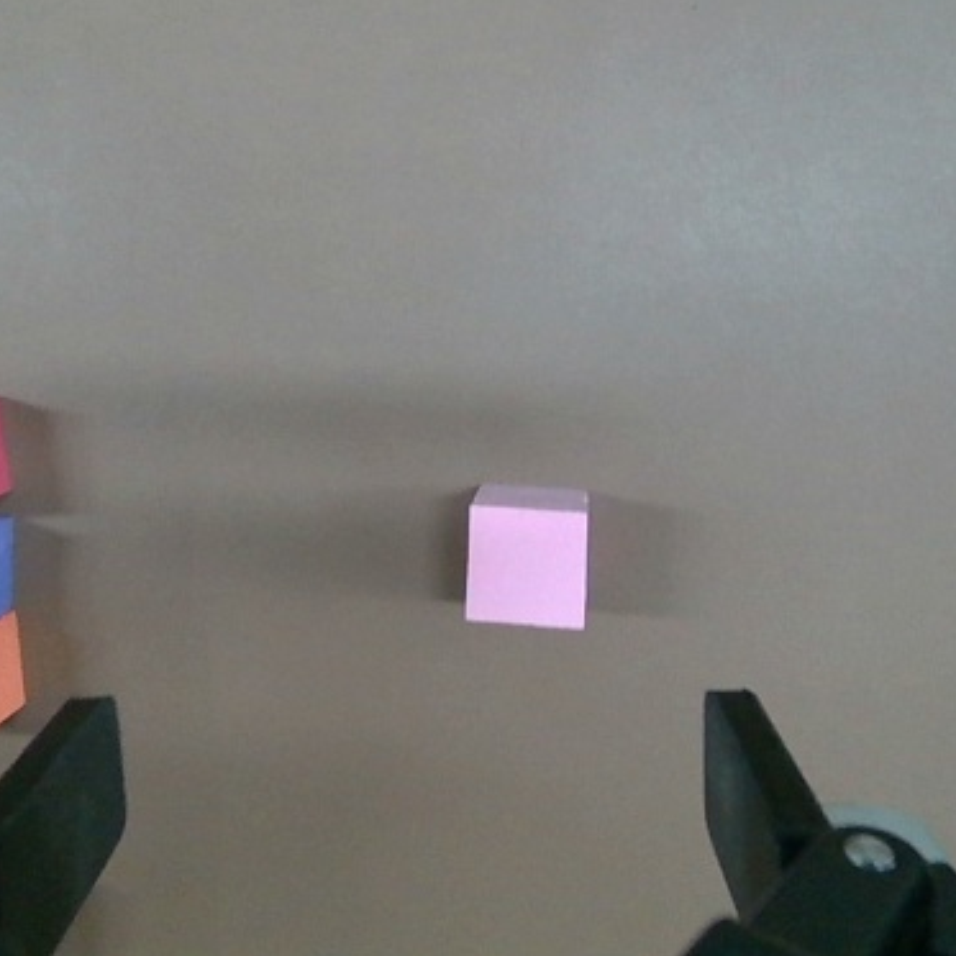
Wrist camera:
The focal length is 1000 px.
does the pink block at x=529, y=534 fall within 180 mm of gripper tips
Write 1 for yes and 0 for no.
0
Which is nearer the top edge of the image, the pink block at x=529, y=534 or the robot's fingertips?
the pink block at x=529, y=534
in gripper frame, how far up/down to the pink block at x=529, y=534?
71 mm down
